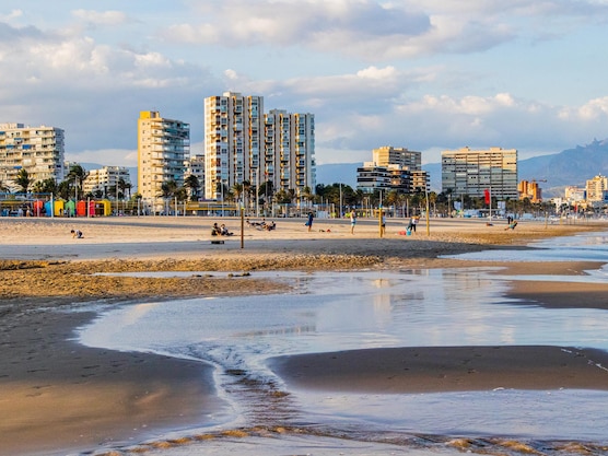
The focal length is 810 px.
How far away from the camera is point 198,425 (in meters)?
7.00

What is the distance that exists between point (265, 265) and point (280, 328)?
15.4m

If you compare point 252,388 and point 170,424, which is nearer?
point 170,424

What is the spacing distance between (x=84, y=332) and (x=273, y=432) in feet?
22.8

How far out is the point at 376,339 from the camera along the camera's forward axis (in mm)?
12234

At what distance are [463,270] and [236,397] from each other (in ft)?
68.2

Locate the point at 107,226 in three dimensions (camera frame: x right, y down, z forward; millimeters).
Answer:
(-14102, -77, 58313)

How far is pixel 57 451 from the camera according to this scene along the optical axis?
614 cm

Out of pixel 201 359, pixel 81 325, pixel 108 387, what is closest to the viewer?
pixel 108 387

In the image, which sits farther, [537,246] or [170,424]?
[537,246]

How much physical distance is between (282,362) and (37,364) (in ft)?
9.94

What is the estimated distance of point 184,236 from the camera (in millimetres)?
51419

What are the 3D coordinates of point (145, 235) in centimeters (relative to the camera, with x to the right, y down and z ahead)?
(-1016, 49, 5221)

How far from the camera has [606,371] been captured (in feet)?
31.0

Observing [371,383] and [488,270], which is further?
[488,270]

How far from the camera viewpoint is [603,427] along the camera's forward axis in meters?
6.89

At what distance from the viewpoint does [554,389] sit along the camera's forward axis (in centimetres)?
853

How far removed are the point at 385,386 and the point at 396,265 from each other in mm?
22230

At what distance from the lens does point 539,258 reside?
119 feet

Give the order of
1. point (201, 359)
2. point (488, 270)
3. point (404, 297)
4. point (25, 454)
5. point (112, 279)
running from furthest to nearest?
point (488, 270) > point (112, 279) > point (404, 297) > point (201, 359) > point (25, 454)

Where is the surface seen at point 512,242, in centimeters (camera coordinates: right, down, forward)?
(1493, 102, 5835)

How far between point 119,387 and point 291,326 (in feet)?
18.5

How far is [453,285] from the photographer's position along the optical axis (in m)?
21.8
